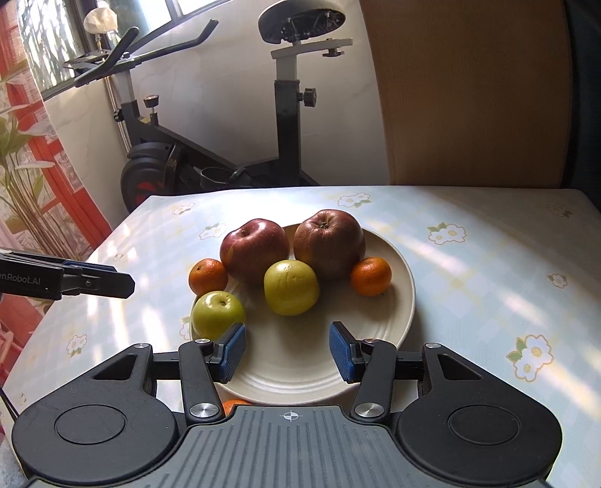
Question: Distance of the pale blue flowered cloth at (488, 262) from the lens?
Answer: 228 mm

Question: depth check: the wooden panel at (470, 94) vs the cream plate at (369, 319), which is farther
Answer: the wooden panel

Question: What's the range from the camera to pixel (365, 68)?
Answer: 747 mm

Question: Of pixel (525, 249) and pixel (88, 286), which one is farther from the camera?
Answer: pixel (525, 249)

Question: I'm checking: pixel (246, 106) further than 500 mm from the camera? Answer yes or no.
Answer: yes

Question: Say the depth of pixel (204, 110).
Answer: 1015 mm

